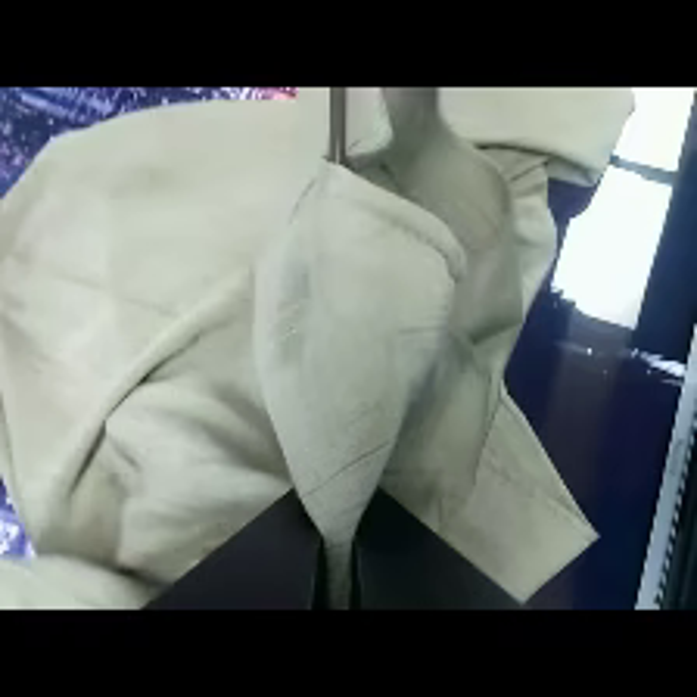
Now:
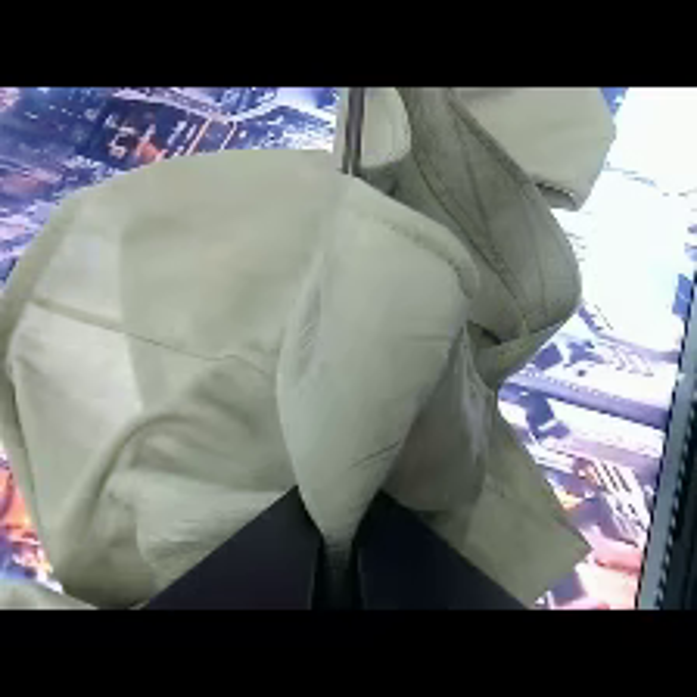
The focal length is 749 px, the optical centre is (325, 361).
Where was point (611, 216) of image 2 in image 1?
[631, 193]
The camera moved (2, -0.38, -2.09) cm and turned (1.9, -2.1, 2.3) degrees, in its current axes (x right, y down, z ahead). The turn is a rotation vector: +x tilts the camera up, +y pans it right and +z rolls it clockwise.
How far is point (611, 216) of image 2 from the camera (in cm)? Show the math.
In image 1: (631, 193)
Lens distortion: small
Without the rotation = (631, 193) rotated by (-1.9, 2.1, -2.3) degrees = (655, 204)
Shift in x = 655 − 611 = 44 px
Pixels from centre = 655 − 325 = 330 px
Depth = (focal length × move right − pixels from centre × move ahead) ÷ shift = (749 × 2 − 330 × (-2.09)) ÷ 44 = (1498 − (-689.7)) ÷ 44 = 2187.7 ÷ 44 = 49.7 cm
